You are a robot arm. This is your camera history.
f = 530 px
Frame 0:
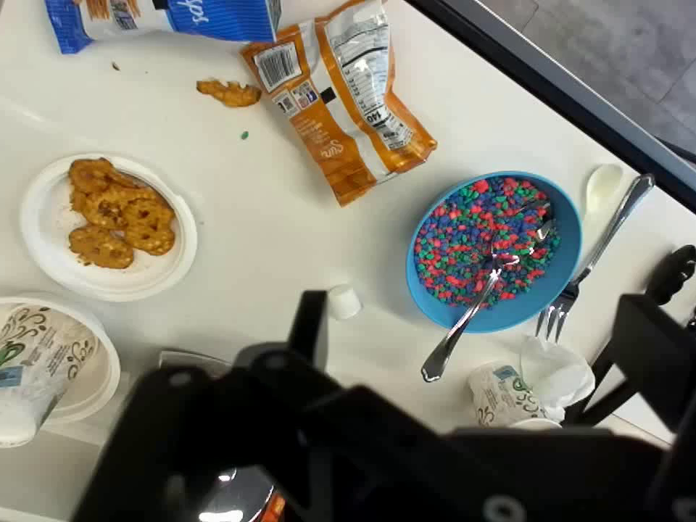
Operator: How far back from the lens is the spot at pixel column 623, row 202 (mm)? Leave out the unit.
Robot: 562
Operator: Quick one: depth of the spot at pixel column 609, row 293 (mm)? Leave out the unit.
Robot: 624
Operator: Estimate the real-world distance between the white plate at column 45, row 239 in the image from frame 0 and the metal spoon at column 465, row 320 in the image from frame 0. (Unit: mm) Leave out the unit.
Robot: 411
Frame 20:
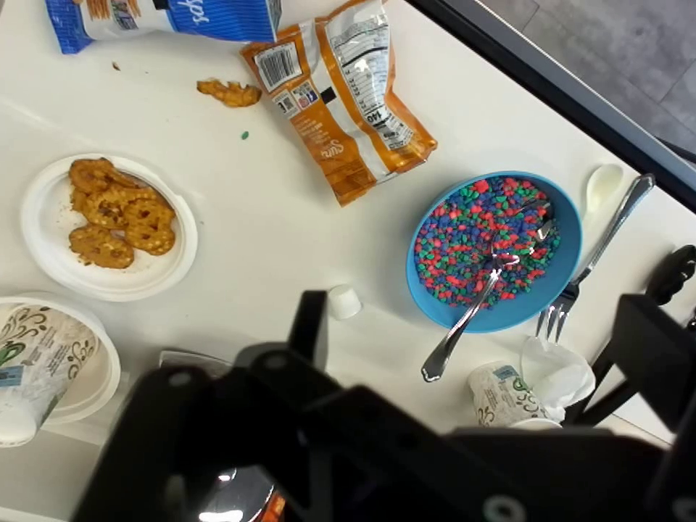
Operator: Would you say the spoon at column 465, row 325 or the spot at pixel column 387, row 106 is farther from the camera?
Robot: spoon at column 465, row 325
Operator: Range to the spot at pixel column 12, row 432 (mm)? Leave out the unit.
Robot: 452
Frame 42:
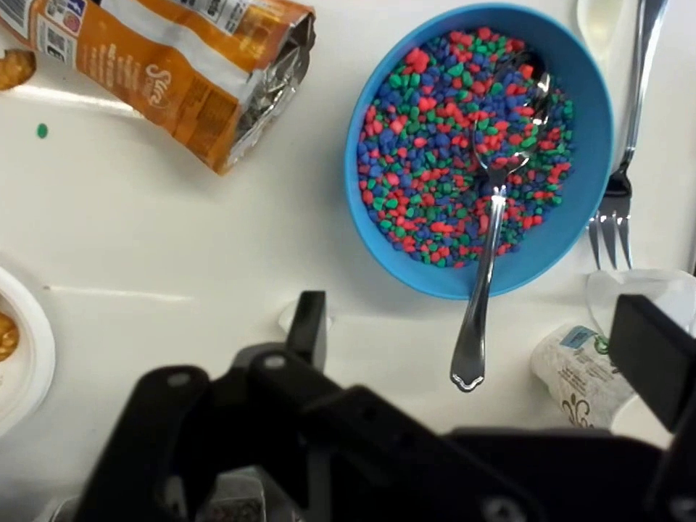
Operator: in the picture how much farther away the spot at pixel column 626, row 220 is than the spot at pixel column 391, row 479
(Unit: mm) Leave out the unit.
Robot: 334
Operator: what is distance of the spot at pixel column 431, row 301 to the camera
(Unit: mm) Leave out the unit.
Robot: 412
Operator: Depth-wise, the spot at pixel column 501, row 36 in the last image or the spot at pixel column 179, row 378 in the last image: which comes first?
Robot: spot at pixel column 179, row 378 in the last image
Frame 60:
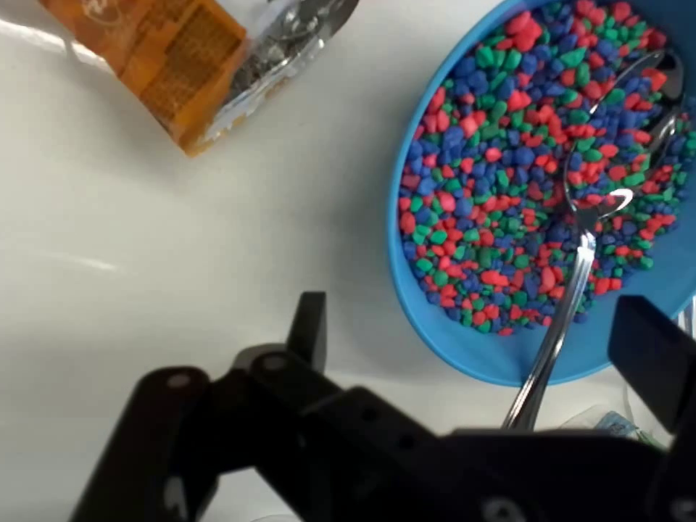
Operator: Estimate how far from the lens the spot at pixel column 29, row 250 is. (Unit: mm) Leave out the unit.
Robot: 226
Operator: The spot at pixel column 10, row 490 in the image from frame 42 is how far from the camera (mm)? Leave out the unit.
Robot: 391
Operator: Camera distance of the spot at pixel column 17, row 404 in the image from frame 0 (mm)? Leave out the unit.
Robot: 456
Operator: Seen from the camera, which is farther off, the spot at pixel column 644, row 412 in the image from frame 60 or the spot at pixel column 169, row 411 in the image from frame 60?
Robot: spot at pixel column 644, row 412 in the image from frame 60
